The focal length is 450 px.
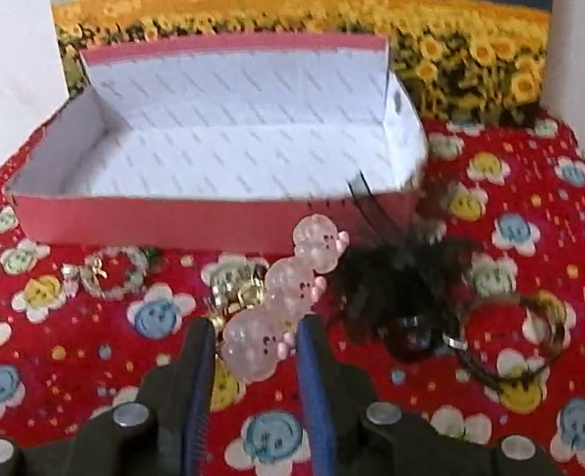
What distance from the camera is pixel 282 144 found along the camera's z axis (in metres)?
0.373

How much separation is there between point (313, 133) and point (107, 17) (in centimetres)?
23.7

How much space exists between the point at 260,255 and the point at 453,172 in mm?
171

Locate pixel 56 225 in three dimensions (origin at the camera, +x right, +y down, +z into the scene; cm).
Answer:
(-16.2, -0.8, 28.1)

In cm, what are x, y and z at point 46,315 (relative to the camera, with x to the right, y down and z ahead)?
(-15.6, 5.2, 25.5)

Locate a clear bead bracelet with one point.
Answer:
[112, 272]

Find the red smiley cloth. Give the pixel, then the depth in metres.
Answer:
(582, 294), 0.246 metres

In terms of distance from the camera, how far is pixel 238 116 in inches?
15.77

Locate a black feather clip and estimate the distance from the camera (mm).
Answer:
(406,287), 223 mm

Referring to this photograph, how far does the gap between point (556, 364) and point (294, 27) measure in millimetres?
335

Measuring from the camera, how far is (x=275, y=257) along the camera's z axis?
0.281 meters

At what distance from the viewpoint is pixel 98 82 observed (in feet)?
1.230

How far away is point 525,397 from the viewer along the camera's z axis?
0.671 feet

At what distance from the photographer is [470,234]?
0.957ft

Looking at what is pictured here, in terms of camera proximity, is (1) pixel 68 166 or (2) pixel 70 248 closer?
(2) pixel 70 248

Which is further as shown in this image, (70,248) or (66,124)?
(66,124)

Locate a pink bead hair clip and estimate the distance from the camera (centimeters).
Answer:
(288, 287), 13.2 centimeters

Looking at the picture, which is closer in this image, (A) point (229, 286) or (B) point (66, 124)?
(A) point (229, 286)

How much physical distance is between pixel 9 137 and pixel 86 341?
0.480 m

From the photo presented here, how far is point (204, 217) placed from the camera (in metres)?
0.262

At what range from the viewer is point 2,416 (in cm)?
20.0

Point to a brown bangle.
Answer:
(516, 339)
